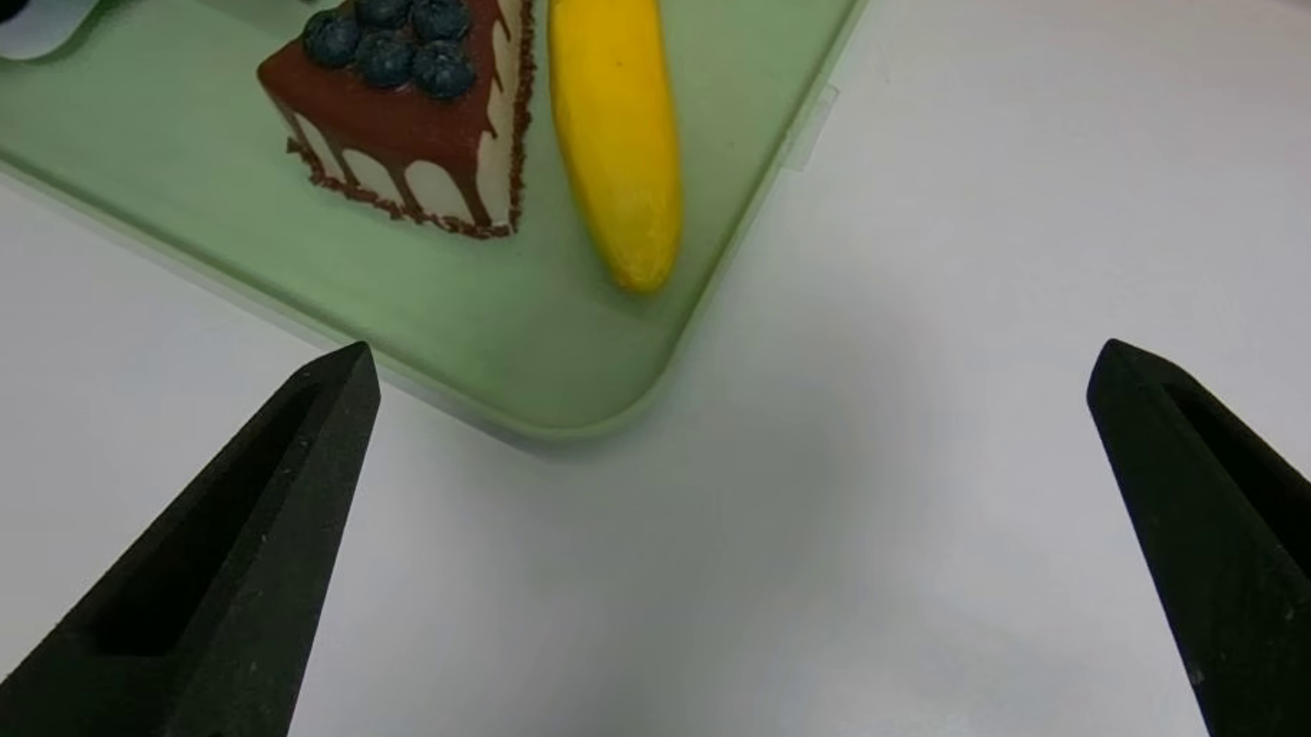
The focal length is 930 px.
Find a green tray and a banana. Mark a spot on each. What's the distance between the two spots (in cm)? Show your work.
Green tray: at (135, 121), depth ~ 29.9 cm
Banana: at (614, 95), depth ~ 25.0 cm
Offset in the image plane ~ 15.7 cm
Depth offset = 29.9 - 25.0 = 4.9 cm
Straight-line distance = sqrt(offset in the image plane**2 + depth offset**2) = sqrt(15.7**2 + 4.9**2) = 16.4 cm
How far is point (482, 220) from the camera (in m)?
0.269
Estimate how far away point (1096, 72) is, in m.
0.283
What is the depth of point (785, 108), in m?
0.285
